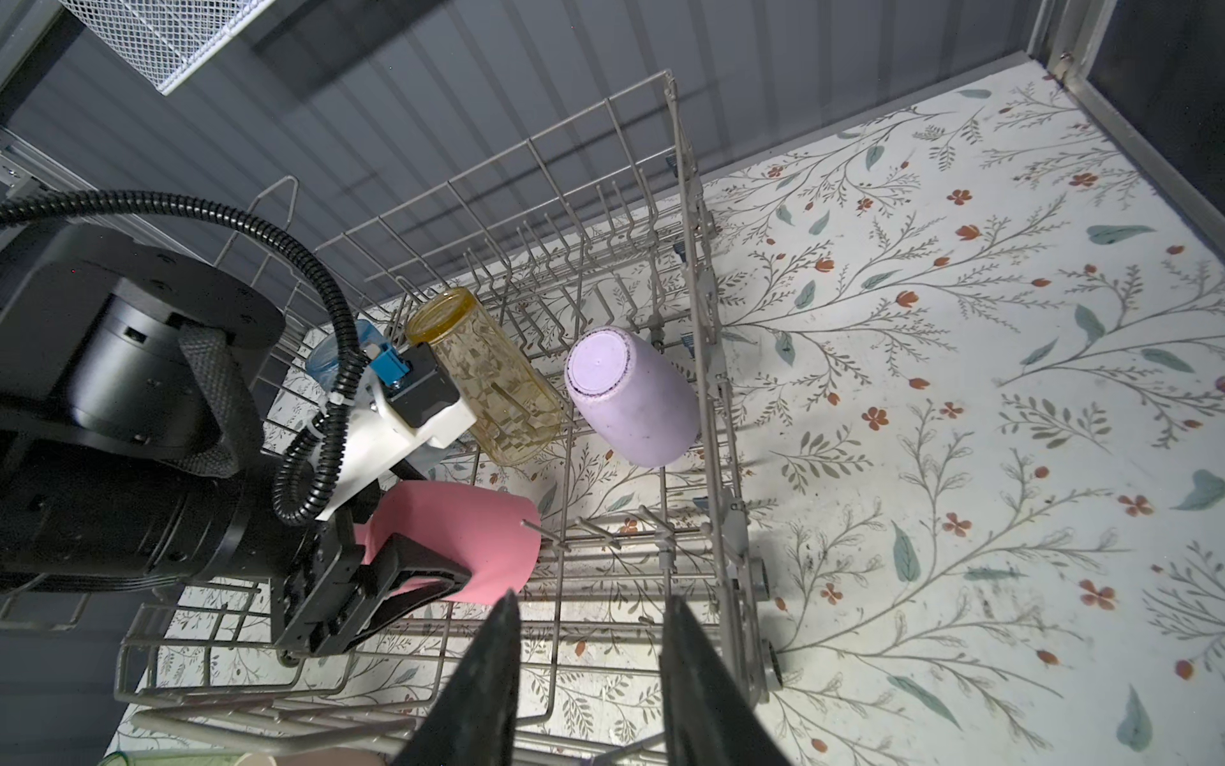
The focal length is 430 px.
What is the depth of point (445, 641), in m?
0.389
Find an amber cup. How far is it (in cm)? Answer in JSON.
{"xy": [490, 378], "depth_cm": 34.6}
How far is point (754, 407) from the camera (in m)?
0.371
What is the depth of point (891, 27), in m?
0.432
